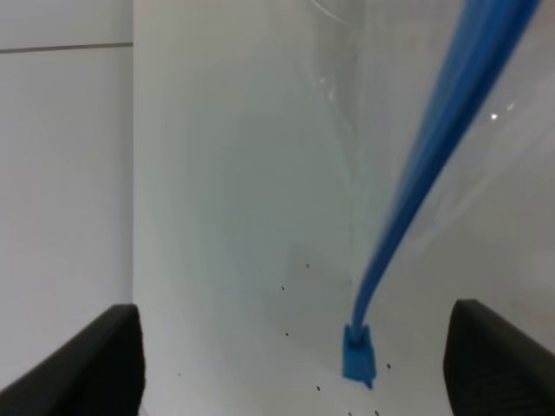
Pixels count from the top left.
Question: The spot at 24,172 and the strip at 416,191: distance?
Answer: approx 41cm

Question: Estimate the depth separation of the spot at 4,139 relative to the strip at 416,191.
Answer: Close to 27cm.

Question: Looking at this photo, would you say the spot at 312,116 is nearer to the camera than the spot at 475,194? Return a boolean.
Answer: false

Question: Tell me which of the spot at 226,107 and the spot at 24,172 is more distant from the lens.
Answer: The spot at 24,172, I'd say.

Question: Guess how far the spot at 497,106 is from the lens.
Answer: About 17cm from the camera.

